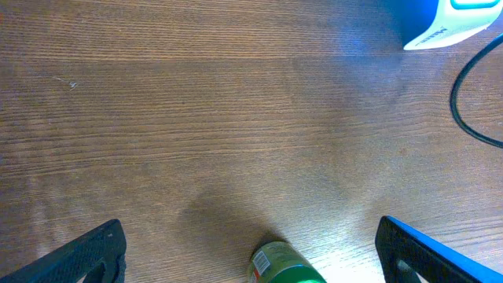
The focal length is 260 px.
Q: What's the approach-axis offset to the barcode label @ x=261, y=262 from the fingertips (meters)? A rough figure will do. Number only.
A: 0.11
Q: From the camera's perspective on the wrist, up or down to point at the barcode label @ x=261, y=262?
A: down
Q: The barcode label @ x=261, y=262 sits on which side of the fingers, left or right?
A: right
